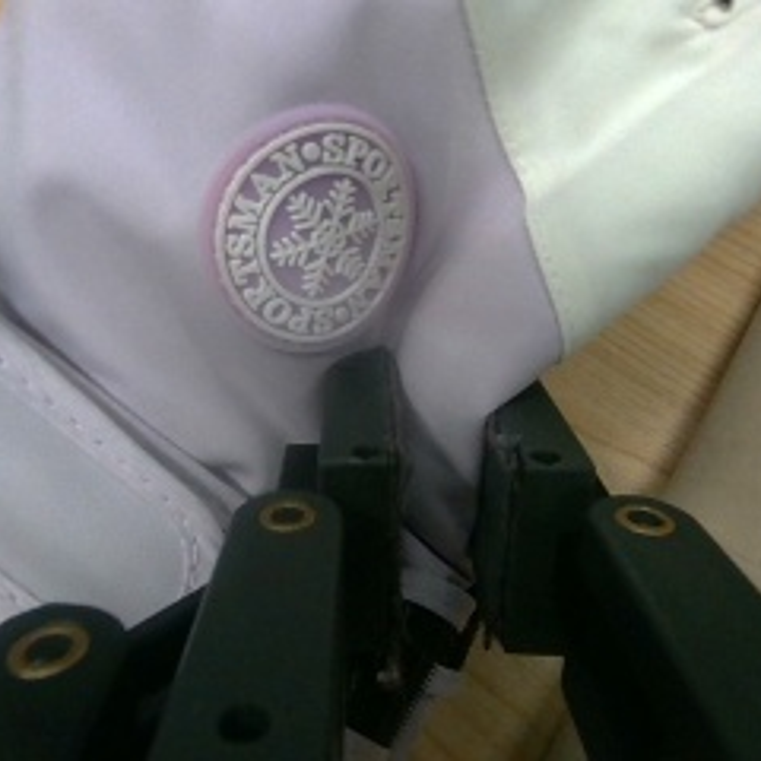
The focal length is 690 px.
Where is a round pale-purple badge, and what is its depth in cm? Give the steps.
Location: (315, 198)
Endpoints: (234, 307), (396, 146)
Apparent size = √((396 - 234)² + (307 - 146)²) = 228 px
Actual size ≈ 2.9 cm
Distance = focal length × actual size / apparent size = 690 × 2.9 / 228 = 8.8 cm
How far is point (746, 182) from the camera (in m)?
0.084
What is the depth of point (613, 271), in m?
0.085
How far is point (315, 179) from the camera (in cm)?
8.5
